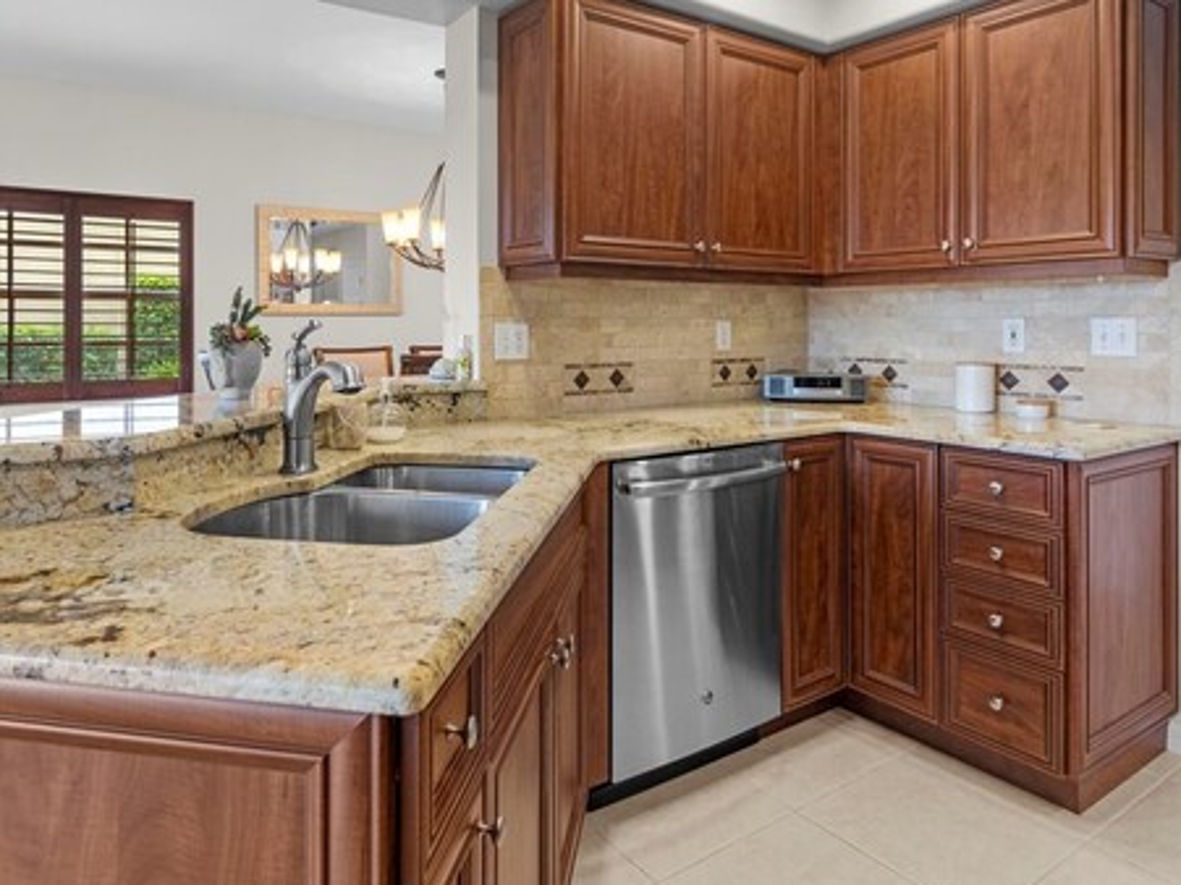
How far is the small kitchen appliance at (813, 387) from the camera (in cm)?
304.1
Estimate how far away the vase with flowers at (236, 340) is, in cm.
197.6
